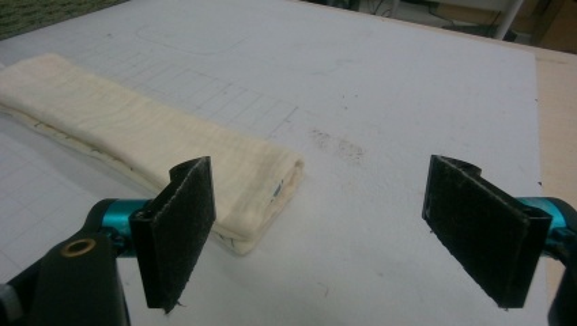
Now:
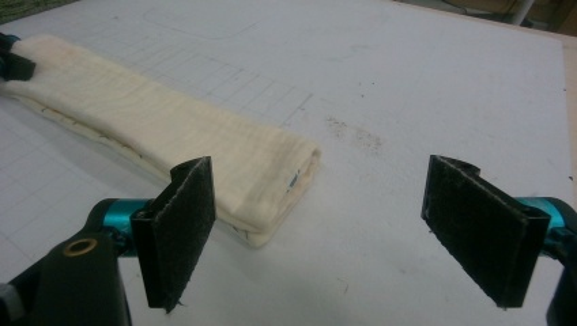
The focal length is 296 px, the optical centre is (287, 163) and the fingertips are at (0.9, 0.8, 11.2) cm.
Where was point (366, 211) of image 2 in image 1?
[347, 218]
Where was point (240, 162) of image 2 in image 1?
[227, 173]
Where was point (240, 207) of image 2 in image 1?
[226, 216]
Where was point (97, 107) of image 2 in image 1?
[90, 123]
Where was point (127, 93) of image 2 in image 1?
[119, 108]
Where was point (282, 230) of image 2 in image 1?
[266, 237]
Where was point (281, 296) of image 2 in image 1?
[265, 301]
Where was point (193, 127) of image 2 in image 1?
[183, 140]
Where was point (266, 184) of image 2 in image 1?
[251, 194]
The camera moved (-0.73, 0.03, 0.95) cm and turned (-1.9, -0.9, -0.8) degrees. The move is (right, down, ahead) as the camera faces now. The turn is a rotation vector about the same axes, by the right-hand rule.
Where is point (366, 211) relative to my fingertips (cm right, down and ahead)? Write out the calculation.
Match in image 1: (347, 218)
Lens distortion: small
Corrected for the turn = (347, 218) rotated by (1.9, 0.9, 0.8) degrees = (351, 209)
Parallax in x = 351 − 366 = -15 px
Pixels from centre = 351 − 287 = 64 px
Depth = (focal length × move right − pixels from centre × move ahead) / parallax = (296 × (-0.73) − 64 × 0.95) / (-15) = (-216.08 − 60.8) / (-15) = -276.88 / (-15) = 18.5 cm
Right of the camera = (x − centre x) × depth / focal length = (366 − 287) × 18.5 / 296 = 4.9 cm
Down from the camera = (y − centre y) × depth / focal length = (211 − 163) × 18.5 / 296 = 3.0 cm
From the fingertips = (right, down, depth) − fingertips = (4.9, 3.0, 18.5) − (0.9, 0.8, 11.2) = (4.0, 2.2, 7.3) cm
Would the fingertips close on that exact spot? no
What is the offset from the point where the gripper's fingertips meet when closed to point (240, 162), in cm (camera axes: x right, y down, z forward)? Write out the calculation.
Match in image 1: (227, 173)
Lens distortion: small
Corrected for the turn = (227, 173) rotated by (1.9, 0.9, 0.8) degrees = (232, 162)
Parallax in x = 232 − 240 = -8 px, too small to triangulate
Depth ≈ 19.1 cm
Right of the camera = (x − centre x) × depth / focal length = (240 − 287) × 19.1 / 296 = -3.0 cm
Down from the camera = (y − centre y) × depth / focal length = (162 − 163) × 19.1 / 296 = -0.1 cm
From the fingertips = (right, down, depth) − fingertips = (-3.0, -0.1, 19.1) − (0.9, 0.8, 11.2) = (-3.9, -0.9, 7.9) cm
Would the fingertips close on that exact spot? no
